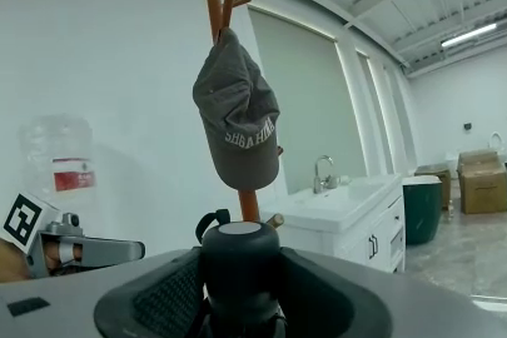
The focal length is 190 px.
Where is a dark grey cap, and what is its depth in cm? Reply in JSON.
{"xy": [235, 103], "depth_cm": 24.5}
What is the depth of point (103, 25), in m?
0.791
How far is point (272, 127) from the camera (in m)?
0.288
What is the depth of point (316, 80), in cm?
180.6
